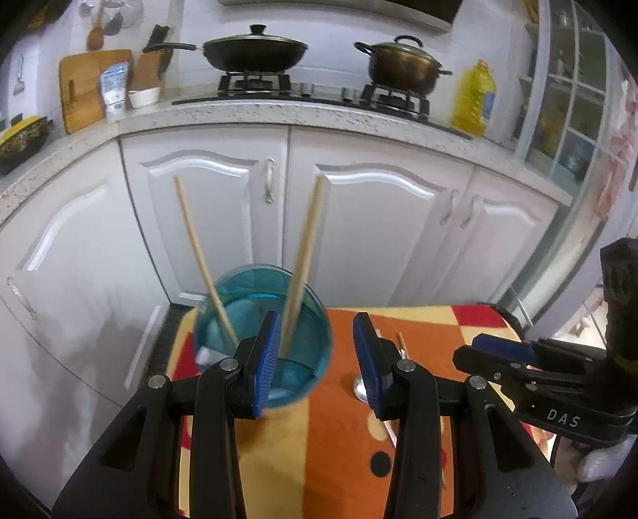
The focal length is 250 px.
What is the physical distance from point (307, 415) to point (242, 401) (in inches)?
9.18

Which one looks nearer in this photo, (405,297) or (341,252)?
(341,252)

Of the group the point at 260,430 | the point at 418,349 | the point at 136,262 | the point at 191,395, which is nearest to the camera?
the point at 191,395

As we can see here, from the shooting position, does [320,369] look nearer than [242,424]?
Yes

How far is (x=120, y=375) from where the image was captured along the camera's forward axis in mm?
493

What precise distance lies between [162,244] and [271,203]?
1.290ft

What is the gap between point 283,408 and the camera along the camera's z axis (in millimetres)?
256

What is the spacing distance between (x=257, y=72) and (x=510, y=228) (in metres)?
0.892

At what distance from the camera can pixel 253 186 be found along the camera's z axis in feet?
1.754

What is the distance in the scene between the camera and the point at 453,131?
18.45 inches

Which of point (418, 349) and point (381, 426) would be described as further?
point (418, 349)

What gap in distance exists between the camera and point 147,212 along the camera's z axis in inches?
22.69

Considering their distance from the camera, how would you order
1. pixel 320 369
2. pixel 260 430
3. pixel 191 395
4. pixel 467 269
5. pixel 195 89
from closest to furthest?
1. pixel 191 395
2. pixel 320 369
3. pixel 260 430
4. pixel 467 269
5. pixel 195 89

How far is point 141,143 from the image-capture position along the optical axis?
437 millimetres

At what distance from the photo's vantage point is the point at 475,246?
64.0 centimetres

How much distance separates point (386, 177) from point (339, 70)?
63.3 cm

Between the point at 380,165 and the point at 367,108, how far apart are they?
0.131 metres

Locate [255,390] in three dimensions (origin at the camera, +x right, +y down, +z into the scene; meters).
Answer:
(-0.020, 0.042, 0.071)

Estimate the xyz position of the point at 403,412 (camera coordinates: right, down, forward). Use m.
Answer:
(0.028, 0.049, 0.065)

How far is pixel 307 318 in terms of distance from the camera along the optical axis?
231 millimetres

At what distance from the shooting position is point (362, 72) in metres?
0.767

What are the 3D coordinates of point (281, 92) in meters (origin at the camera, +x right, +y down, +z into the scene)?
(-0.096, -0.470, 0.564)

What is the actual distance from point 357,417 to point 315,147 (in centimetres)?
48.3
